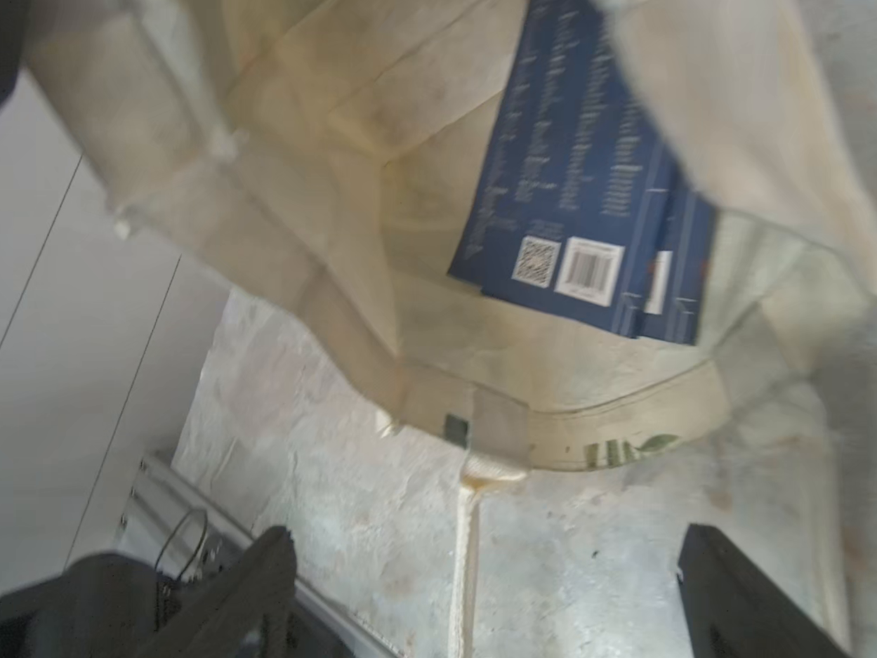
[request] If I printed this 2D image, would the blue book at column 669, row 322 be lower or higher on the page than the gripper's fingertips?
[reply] higher
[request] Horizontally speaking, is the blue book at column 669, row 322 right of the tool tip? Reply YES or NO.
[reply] YES
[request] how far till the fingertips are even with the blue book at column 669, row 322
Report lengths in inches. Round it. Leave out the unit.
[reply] 5
